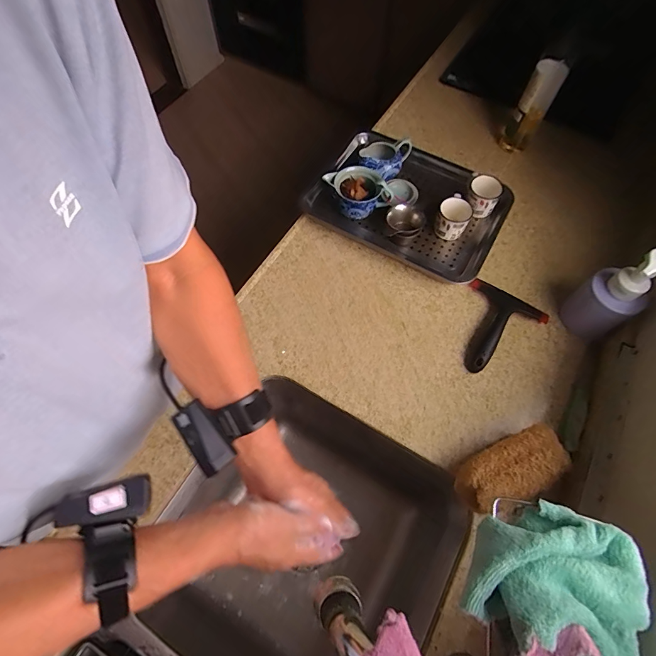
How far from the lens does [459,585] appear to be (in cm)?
48.5

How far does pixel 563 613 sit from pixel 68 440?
0.394 metres

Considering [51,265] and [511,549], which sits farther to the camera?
[511,549]

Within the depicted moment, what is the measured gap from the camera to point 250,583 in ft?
2.178

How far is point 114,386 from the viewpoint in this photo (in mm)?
341

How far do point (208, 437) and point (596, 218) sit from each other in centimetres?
103.0

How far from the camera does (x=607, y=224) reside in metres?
0.905

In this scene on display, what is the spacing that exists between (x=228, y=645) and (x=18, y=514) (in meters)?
0.457

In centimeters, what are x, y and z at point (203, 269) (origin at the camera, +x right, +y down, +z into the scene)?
(-12.0, -5.7, 36.2)

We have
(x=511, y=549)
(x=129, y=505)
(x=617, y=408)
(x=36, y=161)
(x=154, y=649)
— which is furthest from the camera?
(x=617, y=408)

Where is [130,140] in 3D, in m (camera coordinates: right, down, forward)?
(-0.126, -0.120, 0.240)

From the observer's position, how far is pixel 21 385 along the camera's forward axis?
0.240 m

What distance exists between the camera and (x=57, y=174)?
0.210m

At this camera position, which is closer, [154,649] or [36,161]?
[36,161]

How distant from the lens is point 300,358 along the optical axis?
0.614 meters

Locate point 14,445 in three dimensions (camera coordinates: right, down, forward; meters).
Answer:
(-0.219, 0.082, 0.263)

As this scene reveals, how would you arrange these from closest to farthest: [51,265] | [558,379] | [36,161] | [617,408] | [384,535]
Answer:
[36,161] < [51,265] < [617,408] < [558,379] < [384,535]

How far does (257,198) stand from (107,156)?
2.162 m

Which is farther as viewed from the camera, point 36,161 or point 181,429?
point 181,429

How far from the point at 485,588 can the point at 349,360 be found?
378 mm

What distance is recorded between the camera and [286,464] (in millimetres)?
399

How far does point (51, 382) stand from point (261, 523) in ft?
0.693

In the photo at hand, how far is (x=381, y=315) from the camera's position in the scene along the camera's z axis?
65.2 cm
